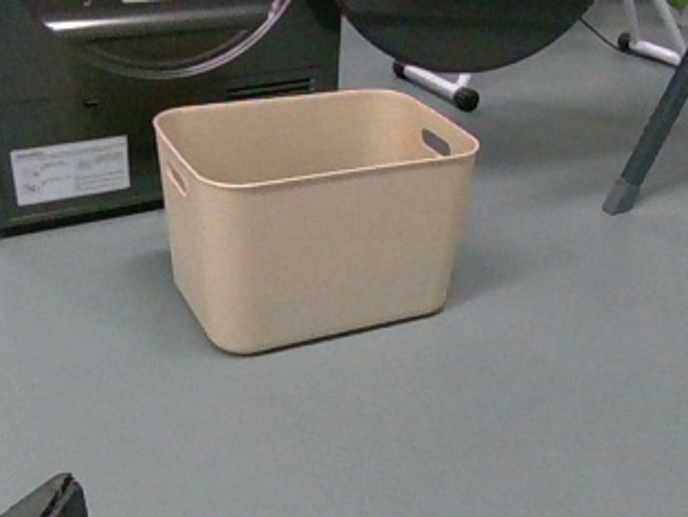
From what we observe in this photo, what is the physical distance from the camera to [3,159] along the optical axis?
1249 millimetres

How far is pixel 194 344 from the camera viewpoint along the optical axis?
44.44 inches

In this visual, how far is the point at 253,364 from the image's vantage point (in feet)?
3.58

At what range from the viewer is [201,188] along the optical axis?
3.287 feet

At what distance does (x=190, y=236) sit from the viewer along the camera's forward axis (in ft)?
3.54

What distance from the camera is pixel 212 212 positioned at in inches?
39.63

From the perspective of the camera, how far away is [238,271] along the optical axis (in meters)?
1.04

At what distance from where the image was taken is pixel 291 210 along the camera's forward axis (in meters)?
1.02
